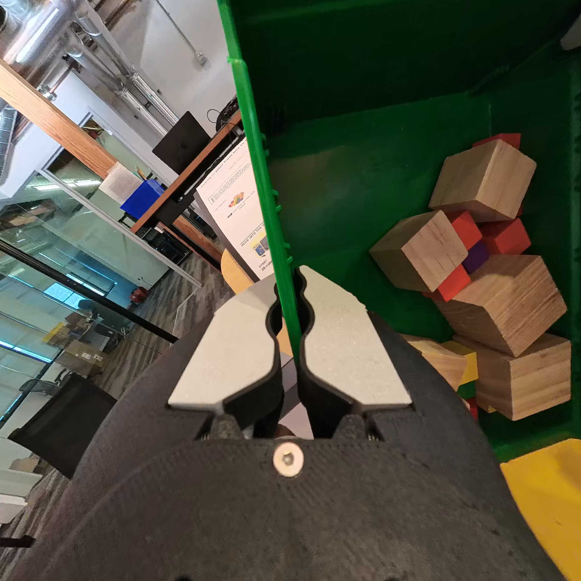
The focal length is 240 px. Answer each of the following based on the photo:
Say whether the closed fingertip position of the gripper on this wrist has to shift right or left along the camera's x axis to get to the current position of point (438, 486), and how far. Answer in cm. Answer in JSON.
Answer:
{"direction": "right", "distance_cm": 2.7}

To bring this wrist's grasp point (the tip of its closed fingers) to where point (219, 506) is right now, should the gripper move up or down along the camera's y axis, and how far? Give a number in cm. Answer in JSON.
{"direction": "down", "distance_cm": 4.8}

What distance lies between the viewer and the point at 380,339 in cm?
8.2

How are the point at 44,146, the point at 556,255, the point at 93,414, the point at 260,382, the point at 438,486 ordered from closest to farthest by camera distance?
the point at 438,486 < the point at 260,382 < the point at 556,255 < the point at 93,414 < the point at 44,146

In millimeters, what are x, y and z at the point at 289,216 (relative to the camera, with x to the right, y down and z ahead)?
(-1, -53, 177)

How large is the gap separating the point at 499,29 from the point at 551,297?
162 mm

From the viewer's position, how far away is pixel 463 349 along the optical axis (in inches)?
7.52

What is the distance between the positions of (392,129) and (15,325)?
7.000m

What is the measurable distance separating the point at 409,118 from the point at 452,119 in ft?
0.111

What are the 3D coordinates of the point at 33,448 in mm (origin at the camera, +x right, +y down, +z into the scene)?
(-1047, 643, 993)

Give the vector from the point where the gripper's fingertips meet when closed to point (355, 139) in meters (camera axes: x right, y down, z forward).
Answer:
(0.047, -0.098, 0.033)

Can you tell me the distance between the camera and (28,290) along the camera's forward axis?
4.684 m

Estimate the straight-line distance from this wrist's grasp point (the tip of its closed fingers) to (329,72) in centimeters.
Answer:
11.5

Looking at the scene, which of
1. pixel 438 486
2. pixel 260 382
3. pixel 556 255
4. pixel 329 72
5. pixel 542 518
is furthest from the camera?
pixel 542 518

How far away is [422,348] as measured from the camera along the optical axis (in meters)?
0.174

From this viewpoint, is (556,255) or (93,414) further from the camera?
(93,414)

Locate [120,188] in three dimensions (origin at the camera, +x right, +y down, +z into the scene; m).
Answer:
(-0.913, -0.548, 1.308)

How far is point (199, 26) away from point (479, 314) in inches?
193.21

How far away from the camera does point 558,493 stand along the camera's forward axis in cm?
24.5

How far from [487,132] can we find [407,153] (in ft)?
0.214

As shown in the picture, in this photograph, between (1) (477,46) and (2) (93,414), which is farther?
(2) (93,414)

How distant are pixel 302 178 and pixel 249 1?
89 millimetres

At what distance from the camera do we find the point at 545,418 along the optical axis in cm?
19.1

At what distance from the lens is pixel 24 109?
1.807 m

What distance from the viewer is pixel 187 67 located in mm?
3398

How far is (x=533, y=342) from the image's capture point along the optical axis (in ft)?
0.584
